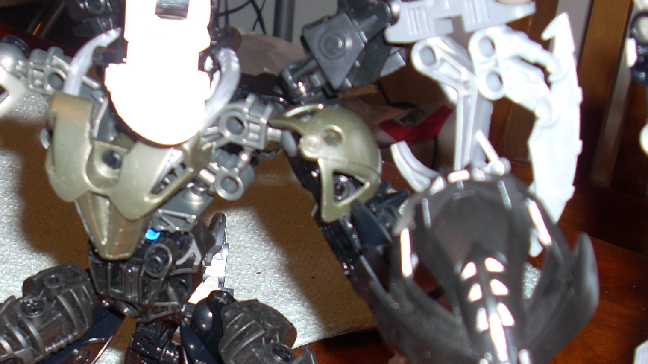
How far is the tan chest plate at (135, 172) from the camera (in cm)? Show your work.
Opposite edges: (49, 106), (199, 171)
Physical size ≈ 4.4 cm
Size in the image = √((199 − 49)² + (171 − 106)²) = 163 px
Focal length ≈ 1280 px
Depth = focal length × physical size / size in the image = 1280 × 4.4 / 163 = 34.6 cm
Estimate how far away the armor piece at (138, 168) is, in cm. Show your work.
Opposite edges: (52, 96), (205, 163)
Physical size ≈ 4.5 cm
Size in the image = √((205 − 52)² + (163 − 96)²) = 167 px
Depth = focal length × physical size / size in the image = 1280 × 4.5 / 167 = 34.5 cm
